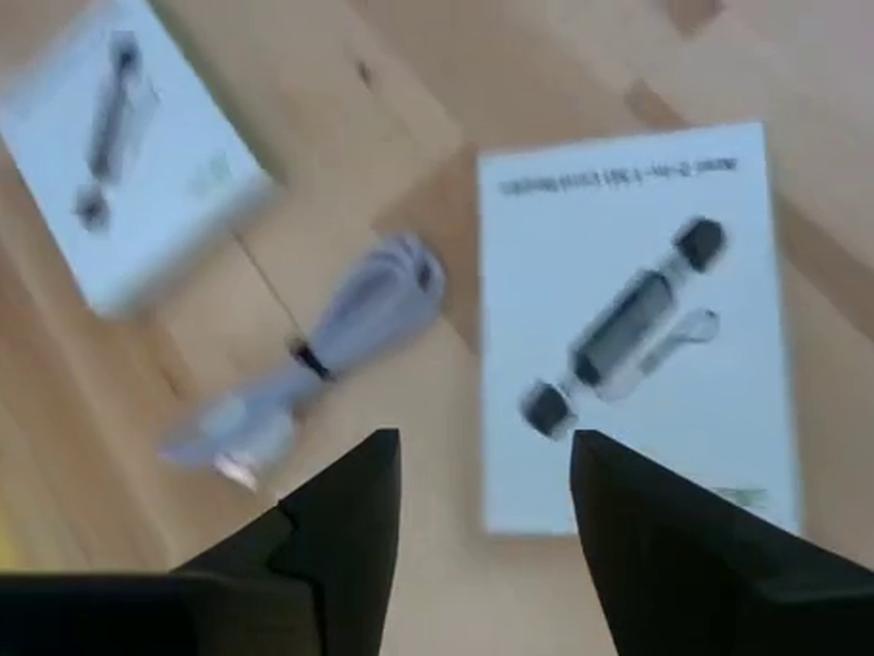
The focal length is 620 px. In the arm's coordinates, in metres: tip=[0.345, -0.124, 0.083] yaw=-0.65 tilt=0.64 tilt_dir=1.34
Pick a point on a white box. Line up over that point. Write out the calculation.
White box: at (673, 380)
Going straight down, the gripper lands at: (542, 473)
Error right in the picture ~ 0.037 m
Error up in the picture ~ 0.024 m
Picture right, in the arm's axes = (cos(yaw), sin(yaw)) = (cos(-0.65), sin(-0.65)) = (0.796, -0.605)
Picture up, in the arm's axes = (-sin(yaw), cos(yaw)) = (0.605, 0.796)
Move = error right * picture right + error up * picture up = 0.037 * (0.796, -0.605) + 0.024 * (0.605, 0.796) = (0.044, -0.003) m
Target = tip + move = (0.345, -0.124) + (0.044, -0.003) = (0.389, -0.127) m
Distance to move = sqrt(0.044**2 + (-0.003)**2) = 0.044 m
Lined up before moving (within 0.02 m)? 0.044 >= 0.02, so no
